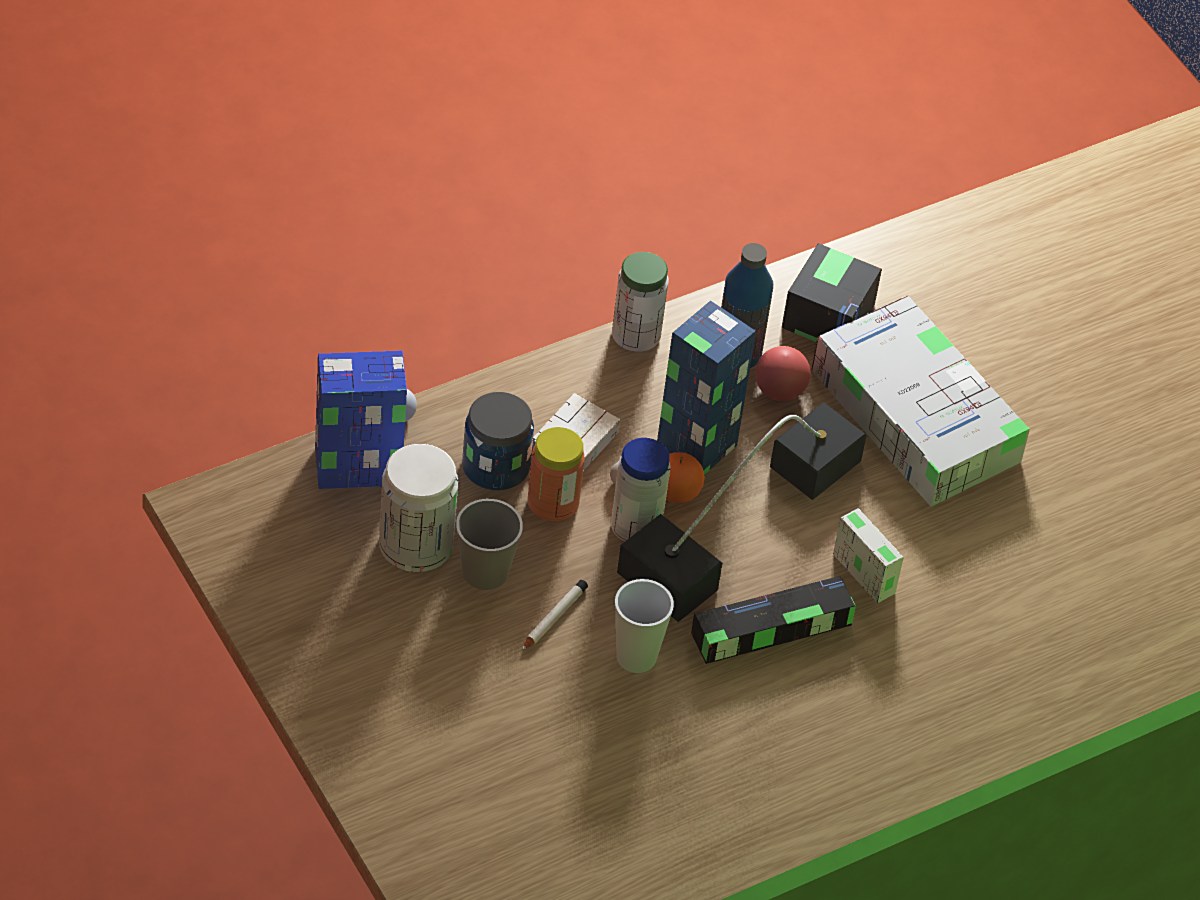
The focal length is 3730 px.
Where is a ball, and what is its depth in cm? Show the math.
Pixel: (782, 373)
Edges: (755, 373), (810, 373)
Span in the image = 810 - 755 = 55 px
Actual span ~ 6.6 cm
Depth = focal length * actual span / span in the image = 3730 * 6.6 / 55 = 447.6 cm
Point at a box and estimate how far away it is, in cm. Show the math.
Pixel: (829, 293)
Edges: (814, 340), (848, 255)
Span in the image = sqrt((848 - 814)**2 + (340 - 255)**2) = 92 px
Actual span ~ 11.3 cm
Depth = focal length * actual span / span in the image = 3730 * 11.3 / 92 = 458.1 cm
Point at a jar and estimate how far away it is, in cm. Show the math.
Pixel: (640, 486)
Edges: (615, 487), (666, 493)
Span in the image = sqrt((666 - 615)**2 + (493 - 487)**2) = 51 px
Actual span ~ 5.9 cm
Depth = focal length * actual span / span in the image = 3730 * 5.9 / 51 = 431.5 cm
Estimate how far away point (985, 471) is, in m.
4.460
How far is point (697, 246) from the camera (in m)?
5.566
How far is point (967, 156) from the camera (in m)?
5.730
